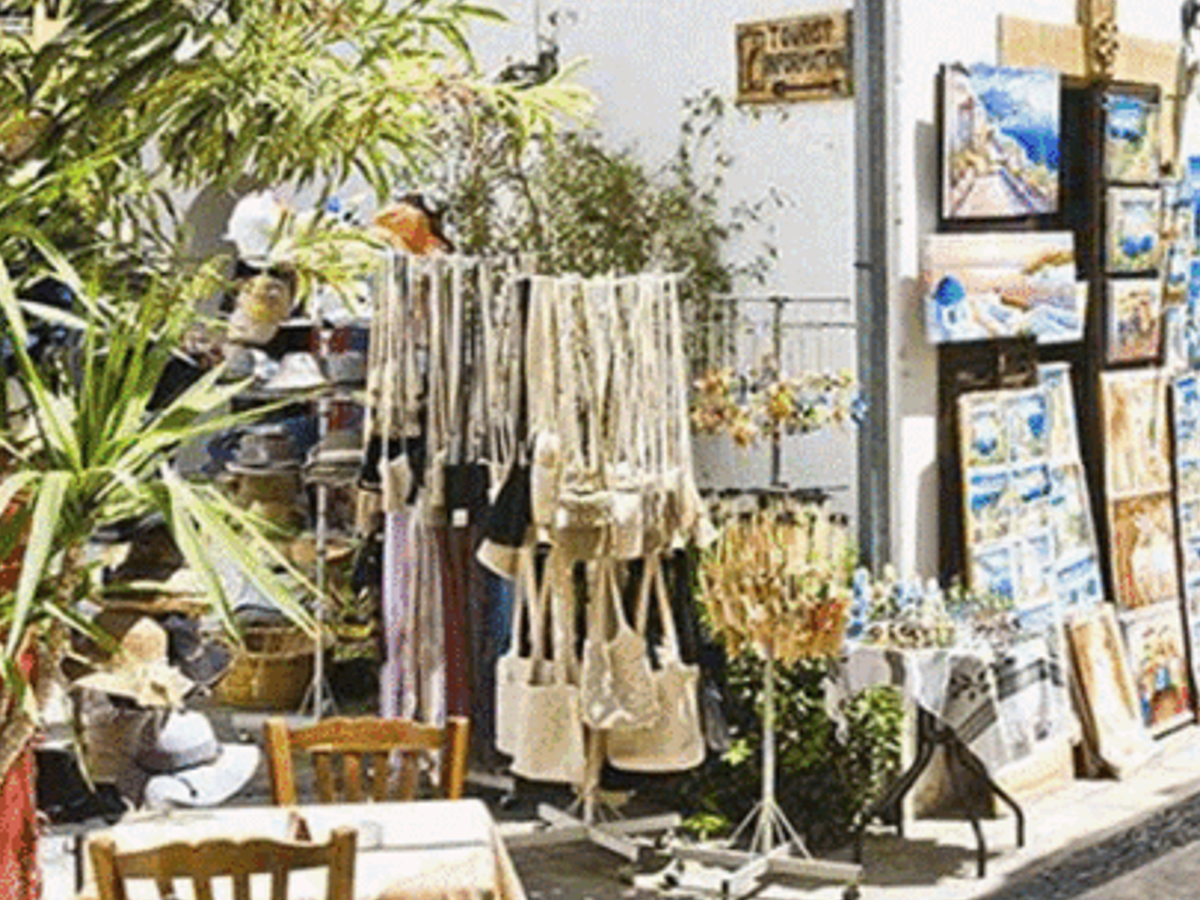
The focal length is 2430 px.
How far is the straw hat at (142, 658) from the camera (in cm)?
603.1
